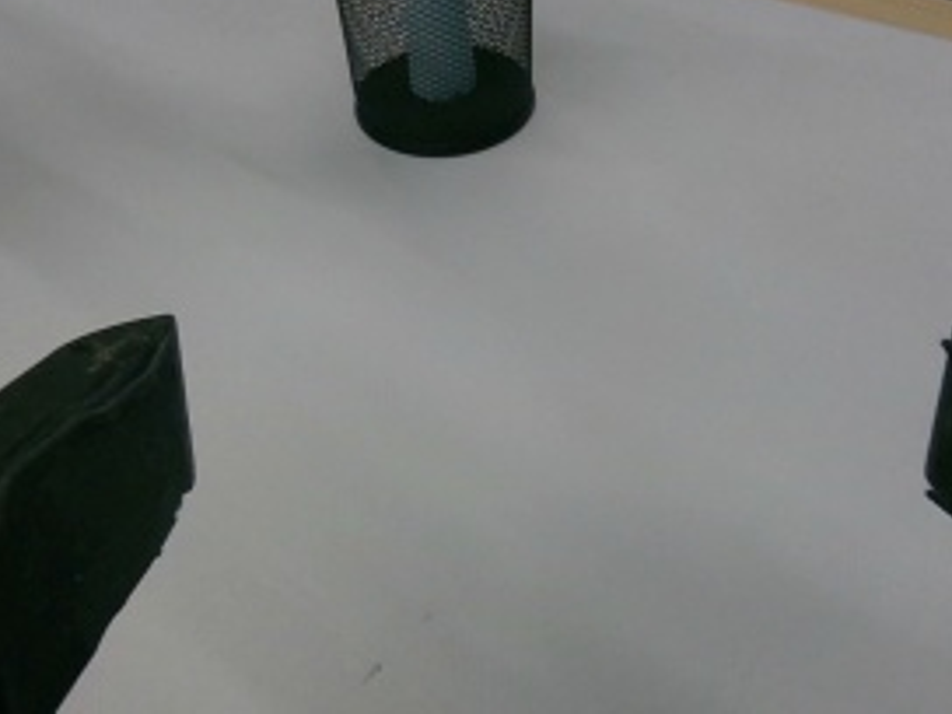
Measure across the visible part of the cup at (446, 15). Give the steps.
True span ≈ 7.4 cm
Opposite edges: (341, 15), (530, 15)
Span in pixels = 530 - 341 = 189 px
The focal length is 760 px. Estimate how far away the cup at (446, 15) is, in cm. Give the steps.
Distance = focal length · true span / span in pixels = 760 · 7.4 / 189 = 29.8 cm
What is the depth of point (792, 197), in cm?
30.1
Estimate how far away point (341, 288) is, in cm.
27.8
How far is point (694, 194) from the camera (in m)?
0.305
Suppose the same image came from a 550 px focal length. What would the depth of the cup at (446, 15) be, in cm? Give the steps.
Distance = focal length · true span / span in pixels = 550 · 7.4 / 189 = 21.5 cm
